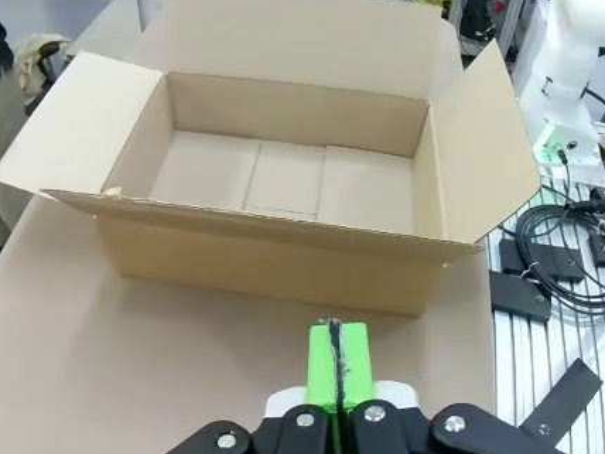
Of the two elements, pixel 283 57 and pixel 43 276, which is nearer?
pixel 43 276

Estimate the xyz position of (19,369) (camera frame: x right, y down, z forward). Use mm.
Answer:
(-303, 157, 478)

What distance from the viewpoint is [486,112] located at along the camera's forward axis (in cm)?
50.7

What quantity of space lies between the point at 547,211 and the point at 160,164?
665 millimetres

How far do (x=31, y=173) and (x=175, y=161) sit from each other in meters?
0.23

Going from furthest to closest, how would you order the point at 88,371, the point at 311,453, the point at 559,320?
the point at 559,320 → the point at 88,371 → the point at 311,453

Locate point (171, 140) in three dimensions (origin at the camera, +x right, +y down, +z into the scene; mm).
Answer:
(-185, -121, 700)

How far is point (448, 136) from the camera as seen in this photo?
1.871 ft

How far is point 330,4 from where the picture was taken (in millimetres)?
595

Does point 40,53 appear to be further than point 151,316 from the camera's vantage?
Yes

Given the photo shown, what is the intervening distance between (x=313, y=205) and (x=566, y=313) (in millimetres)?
448

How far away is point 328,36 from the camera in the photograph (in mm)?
608

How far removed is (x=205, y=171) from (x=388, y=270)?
0.986 feet

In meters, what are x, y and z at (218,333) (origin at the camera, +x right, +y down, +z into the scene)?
(-0.089, 0.113, 0.531)

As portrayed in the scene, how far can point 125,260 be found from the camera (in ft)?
1.76

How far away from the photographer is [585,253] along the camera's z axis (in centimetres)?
80.8

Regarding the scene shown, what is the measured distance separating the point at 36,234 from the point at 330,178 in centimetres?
38.9

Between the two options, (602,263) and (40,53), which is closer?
(602,263)

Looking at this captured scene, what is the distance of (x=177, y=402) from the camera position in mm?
479

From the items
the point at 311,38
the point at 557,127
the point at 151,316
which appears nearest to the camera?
the point at 151,316

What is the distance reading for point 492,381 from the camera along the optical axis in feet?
1.68

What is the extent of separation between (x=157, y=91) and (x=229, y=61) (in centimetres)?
10.0

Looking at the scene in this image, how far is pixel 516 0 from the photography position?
2.12 m
